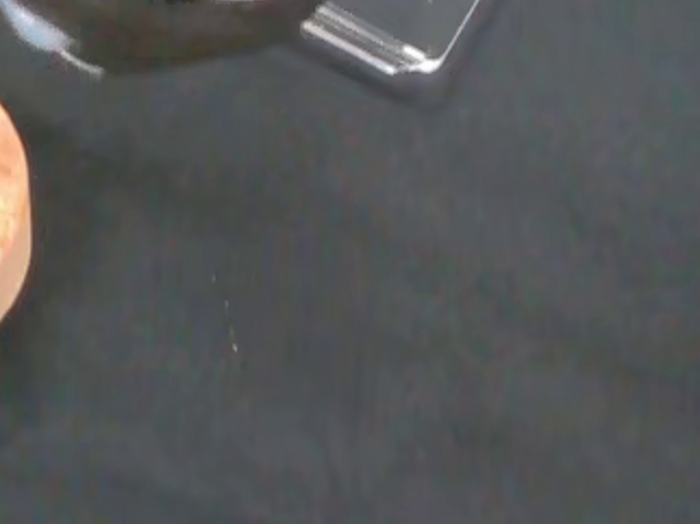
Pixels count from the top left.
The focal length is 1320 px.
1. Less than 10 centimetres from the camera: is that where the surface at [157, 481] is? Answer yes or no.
No.
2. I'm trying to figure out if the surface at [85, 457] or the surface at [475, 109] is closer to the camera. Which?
The surface at [85, 457].
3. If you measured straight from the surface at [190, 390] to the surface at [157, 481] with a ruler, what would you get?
2.5 centimetres.
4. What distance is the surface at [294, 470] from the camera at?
32.2 centimetres.
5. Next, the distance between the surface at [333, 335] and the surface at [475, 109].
8.9 centimetres.
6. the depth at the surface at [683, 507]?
33.9 centimetres.
